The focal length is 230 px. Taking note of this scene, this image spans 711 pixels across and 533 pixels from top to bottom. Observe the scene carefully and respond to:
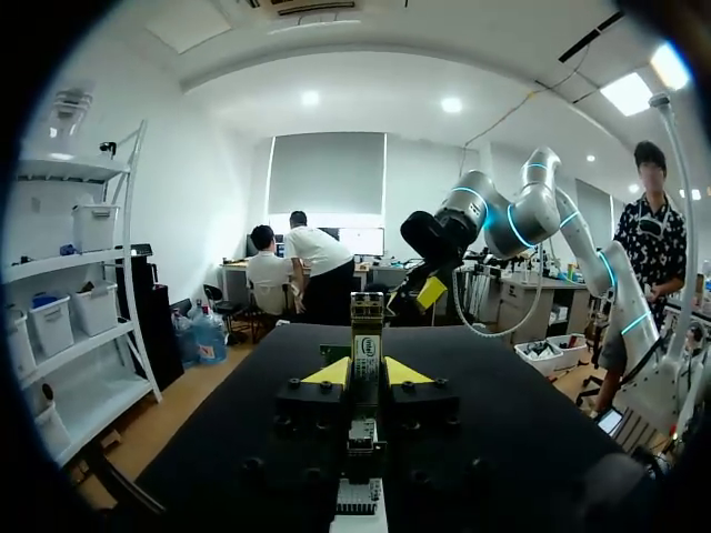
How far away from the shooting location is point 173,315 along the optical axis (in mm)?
1390

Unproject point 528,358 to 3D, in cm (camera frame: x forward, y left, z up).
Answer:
(142.6, -127.4, -68.0)

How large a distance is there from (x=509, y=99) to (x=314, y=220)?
284.5 centimetres

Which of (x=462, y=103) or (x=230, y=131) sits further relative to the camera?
(x=230, y=131)

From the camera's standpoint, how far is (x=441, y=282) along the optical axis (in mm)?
306

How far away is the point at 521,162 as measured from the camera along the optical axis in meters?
2.675

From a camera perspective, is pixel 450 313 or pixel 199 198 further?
pixel 450 313

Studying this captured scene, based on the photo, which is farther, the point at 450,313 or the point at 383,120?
the point at 450,313

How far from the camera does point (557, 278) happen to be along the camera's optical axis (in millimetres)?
2074

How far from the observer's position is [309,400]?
7.1 centimetres

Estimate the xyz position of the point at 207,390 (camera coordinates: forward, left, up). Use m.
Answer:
(1.212, 1.126, -0.839)

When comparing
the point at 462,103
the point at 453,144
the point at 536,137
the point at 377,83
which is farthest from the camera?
the point at 453,144

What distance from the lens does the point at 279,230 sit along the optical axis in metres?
3.088

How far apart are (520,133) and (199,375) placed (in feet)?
14.229

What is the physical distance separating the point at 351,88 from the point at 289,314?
2.384 metres

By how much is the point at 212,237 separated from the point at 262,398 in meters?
2.633

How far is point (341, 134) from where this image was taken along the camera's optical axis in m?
2.901

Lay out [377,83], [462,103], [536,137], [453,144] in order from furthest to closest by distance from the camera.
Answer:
[453,144] → [536,137] → [462,103] → [377,83]

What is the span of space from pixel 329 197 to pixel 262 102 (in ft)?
5.124

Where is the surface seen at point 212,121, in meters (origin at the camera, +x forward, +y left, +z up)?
(1.866, 1.798, 1.760)

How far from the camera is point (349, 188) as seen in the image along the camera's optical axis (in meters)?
2.998

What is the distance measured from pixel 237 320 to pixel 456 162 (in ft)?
12.051

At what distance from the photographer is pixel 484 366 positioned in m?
0.465
